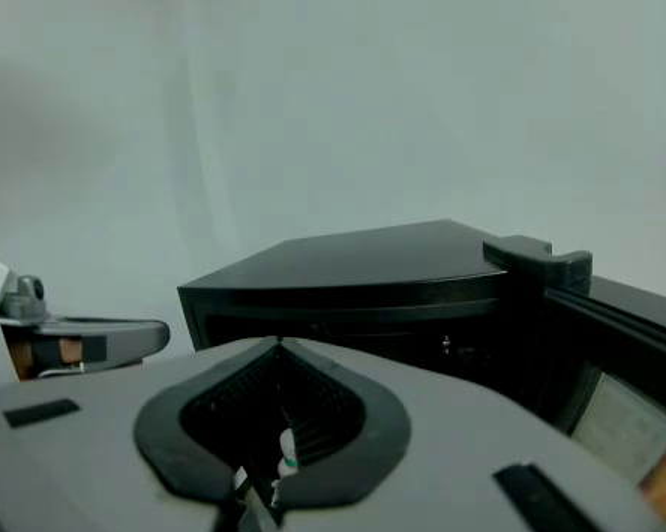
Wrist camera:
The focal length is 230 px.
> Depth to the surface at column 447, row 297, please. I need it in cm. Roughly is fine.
17
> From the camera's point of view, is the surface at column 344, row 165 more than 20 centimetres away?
Yes.
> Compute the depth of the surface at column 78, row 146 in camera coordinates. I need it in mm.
264
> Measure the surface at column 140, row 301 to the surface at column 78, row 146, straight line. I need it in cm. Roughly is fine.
42
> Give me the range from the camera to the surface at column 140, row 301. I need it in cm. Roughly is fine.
45
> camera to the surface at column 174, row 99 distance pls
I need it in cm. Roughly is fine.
45
